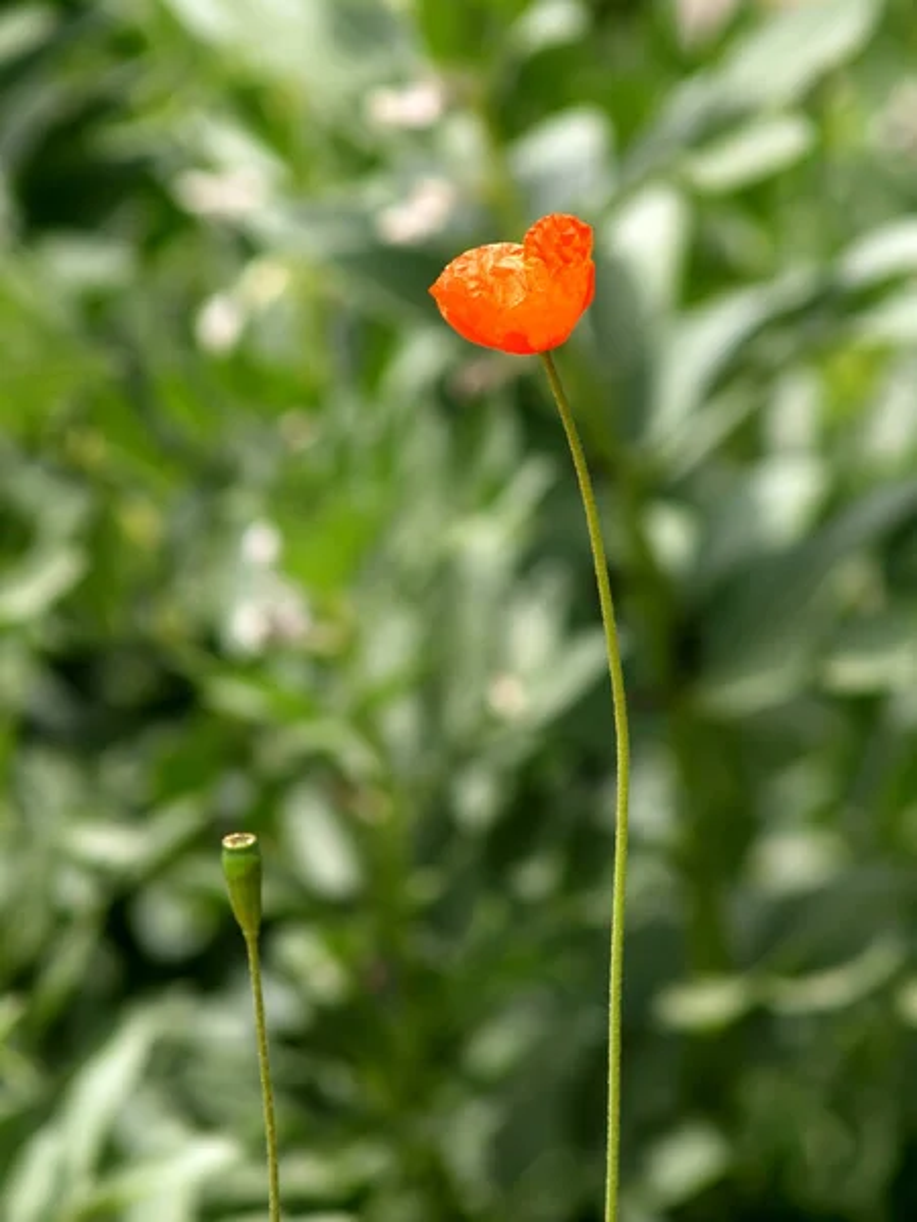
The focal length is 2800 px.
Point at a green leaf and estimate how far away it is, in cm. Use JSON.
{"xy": [750, 155], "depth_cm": 87.2}
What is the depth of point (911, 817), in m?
1.017
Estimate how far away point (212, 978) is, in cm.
96.8
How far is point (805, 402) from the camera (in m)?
1.085
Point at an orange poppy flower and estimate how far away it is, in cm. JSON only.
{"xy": [522, 288], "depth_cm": 46.1}
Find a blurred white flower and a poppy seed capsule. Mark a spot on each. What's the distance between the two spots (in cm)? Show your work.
Blurred white flower: pixel (221, 194), depth ≈ 94.0 cm
Poppy seed capsule: pixel (243, 878), depth ≈ 48.8 cm
Gap in the image plane ≈ 19.1 cm
Depth gap = 94.0 − 48.8 = 45.2 cm
Straight-line distance = √(gap in the image plane² + depth gap²) = √(19.1² + 45.2²) = 49.1 cm
